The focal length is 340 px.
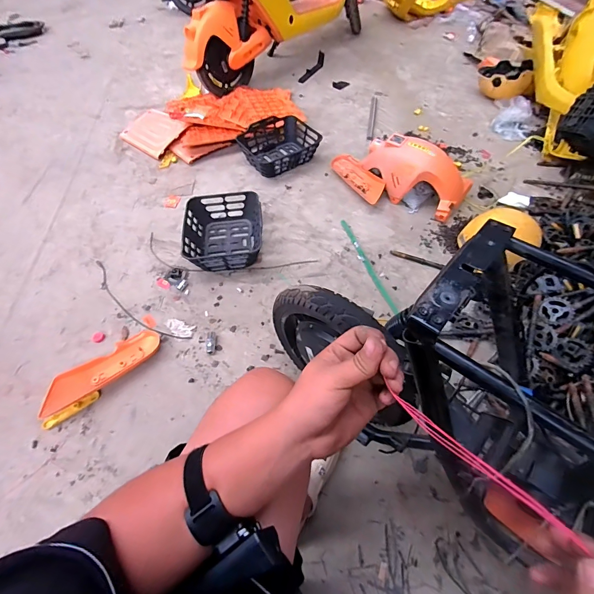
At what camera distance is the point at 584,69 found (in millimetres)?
1626

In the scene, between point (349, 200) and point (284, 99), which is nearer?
point (349, 200)

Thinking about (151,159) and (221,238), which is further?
(151,159)

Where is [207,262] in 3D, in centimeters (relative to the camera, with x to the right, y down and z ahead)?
(-33.0, -12.7, 124.9)

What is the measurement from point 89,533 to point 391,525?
2.398ft

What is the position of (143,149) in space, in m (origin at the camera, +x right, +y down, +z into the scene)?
(-0.844, -0.811, 1.835)

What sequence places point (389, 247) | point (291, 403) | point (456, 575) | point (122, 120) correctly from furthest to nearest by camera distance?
point (122, 120) → point (389, 247) → point (456, 575) → point (291, 403)

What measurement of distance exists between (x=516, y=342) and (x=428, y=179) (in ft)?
3.155

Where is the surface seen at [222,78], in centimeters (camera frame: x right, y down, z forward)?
(-46.0, -133.9, 205.0)

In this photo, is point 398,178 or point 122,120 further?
point 122,120

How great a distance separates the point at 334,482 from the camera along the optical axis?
0.863 metres

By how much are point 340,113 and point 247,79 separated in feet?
2.316

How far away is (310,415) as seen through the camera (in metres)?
0.306

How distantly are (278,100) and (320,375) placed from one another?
1.992 metres

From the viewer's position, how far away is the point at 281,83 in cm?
222.9

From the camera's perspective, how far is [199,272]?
4.207ft

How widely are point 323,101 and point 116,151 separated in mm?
1265

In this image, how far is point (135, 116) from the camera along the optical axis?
2039mm

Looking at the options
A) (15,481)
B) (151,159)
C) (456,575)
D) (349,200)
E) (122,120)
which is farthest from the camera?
(122,120)

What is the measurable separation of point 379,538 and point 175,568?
2.156 ft

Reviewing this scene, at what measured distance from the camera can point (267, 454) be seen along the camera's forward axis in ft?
1.026

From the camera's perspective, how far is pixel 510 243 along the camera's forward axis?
0.444 m

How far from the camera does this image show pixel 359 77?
7.556ft
